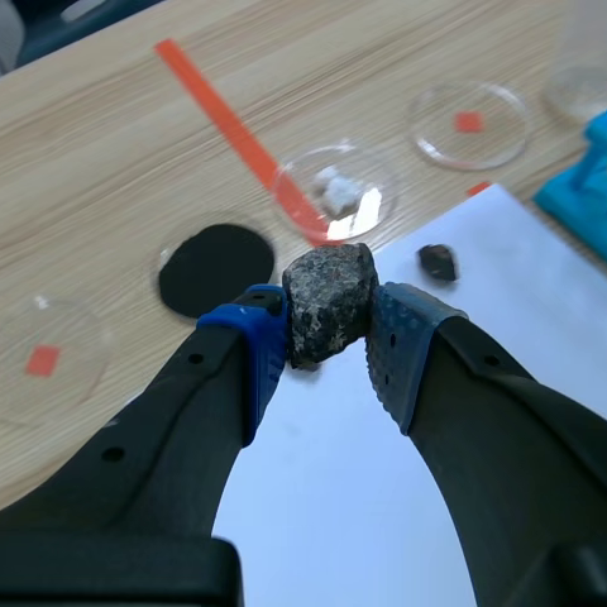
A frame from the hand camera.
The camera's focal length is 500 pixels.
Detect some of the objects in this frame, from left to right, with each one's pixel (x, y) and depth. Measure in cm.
clear petri dish: [206, 262], 35.1 cm
red tape strip: [249, 149], 40.4 cm
white chunk: [321, 178], 36.7 cm
white chunk: [342, 196], 35.6 cm
clear petri dish: [344, 190], 35.7 cm
clear petri dish: [469, 125], 39.0 cm

